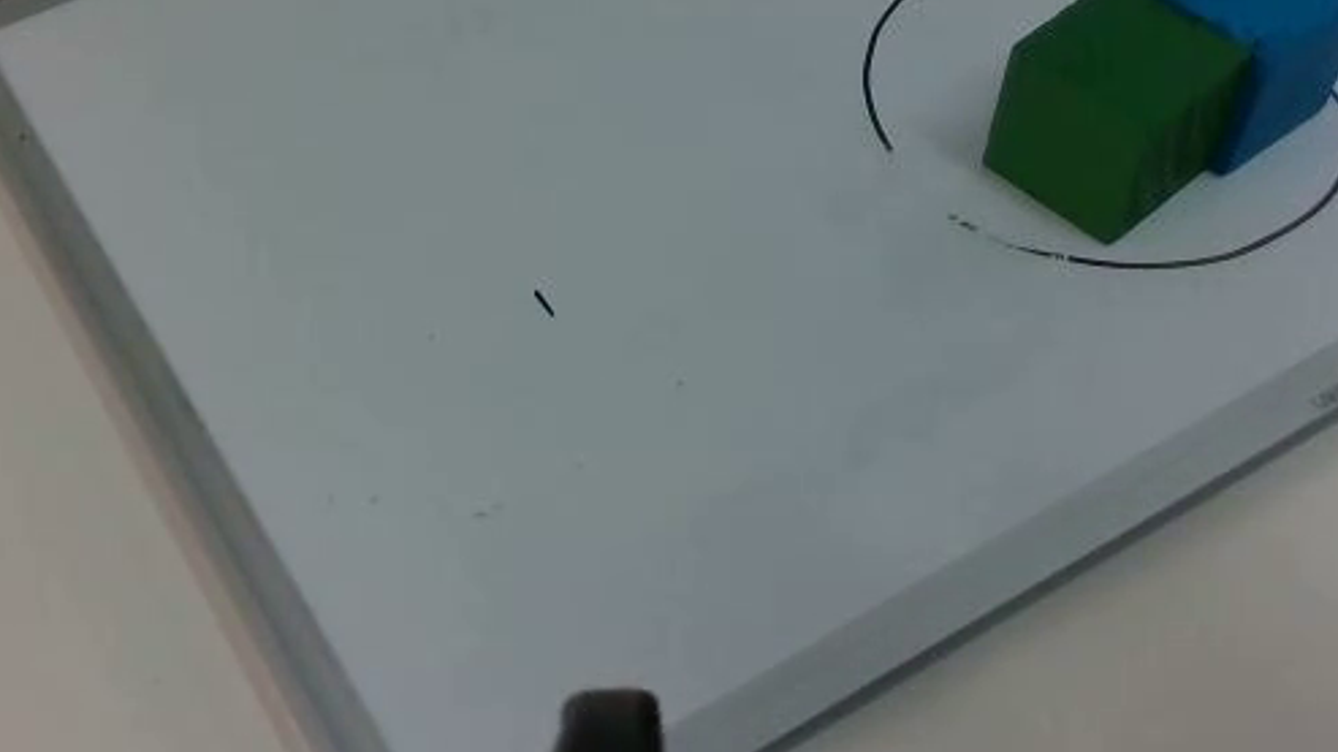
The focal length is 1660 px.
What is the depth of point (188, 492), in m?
0.468
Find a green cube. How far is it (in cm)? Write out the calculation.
Pixel: (1119, 90)
Opposite edges: (1051, 209), (1169, 7)
Span in pixels = √((1169 − 1051)² + (209 − 7)²) = 234 px
True span ≈ 6.8 cm
Depth = focal length × true span ÷ span in pixels = 1660 × 6.8 ÷ 234 = 48.2 cm
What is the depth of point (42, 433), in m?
0.484
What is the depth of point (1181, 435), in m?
0.466
